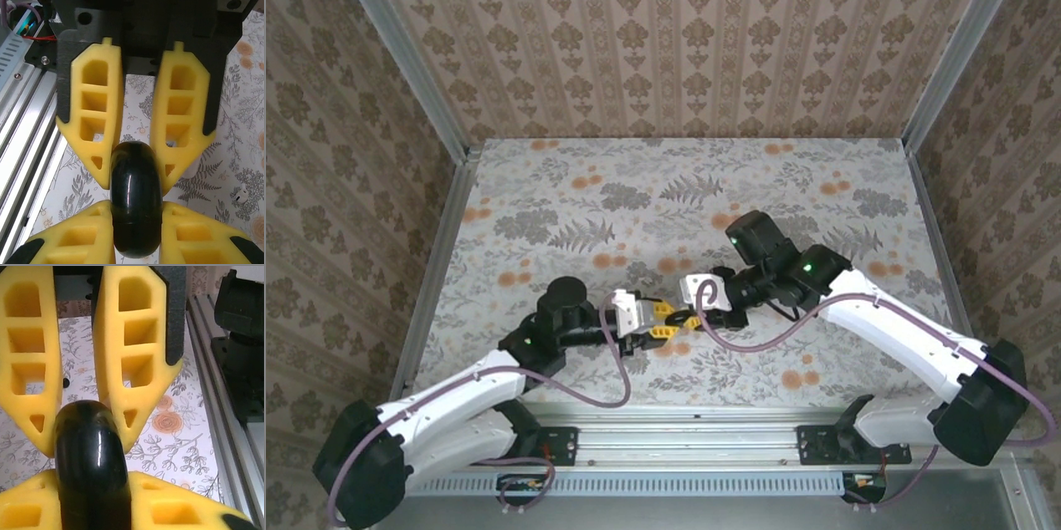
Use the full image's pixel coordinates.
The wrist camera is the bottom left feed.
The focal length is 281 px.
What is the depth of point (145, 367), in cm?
9.5
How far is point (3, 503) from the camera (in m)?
0.07
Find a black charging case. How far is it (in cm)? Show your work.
Pixel: (93, 447)
Endpoints: (59, 481), (127, 472)
Span in pixels = sqrt((127 - 59)**2 + (481 - 472)**2) = 69 px
True span ~ 1.8 cm
Distance = focal length * true span / span in pixels = 281 * 1.8 / 69 = 7.3 cm
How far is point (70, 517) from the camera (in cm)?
7.0
